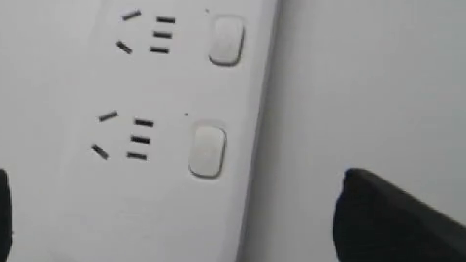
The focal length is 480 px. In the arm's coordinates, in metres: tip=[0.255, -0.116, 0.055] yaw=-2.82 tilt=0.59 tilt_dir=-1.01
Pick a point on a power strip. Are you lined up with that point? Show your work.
Power strip: pixel (149, 208)
Going straight down, the gripper lands at: (196, 216)
Error right in the image ~ -0.016 m
Error up in the image ~ 0.003 m
Image right, in the arm's axes = (cos(yaw), sin(yaw)) = (cos(-2.82), sin(-2.82)) = (-0.949, -0.316)
Image up, in the arm's axes = (-sin(yaw), cos(yaw)) = (0.316, -0.949)
Move = error right * image right + error up * image up = -0.016 * (-0.949, -0.316) + 0.003 * (0.316, -0.949) = (0.016, 0.002) m
Target = tip + move = (0.255, -0.116) + (0.016, 0.002) = (0.271, -0.114) m
Distance to move = sqrt(0.016**2 + 0.002**2) = 0.016 m
Lined up (within 0.02 m)? 0.016 < 0.02, so yes
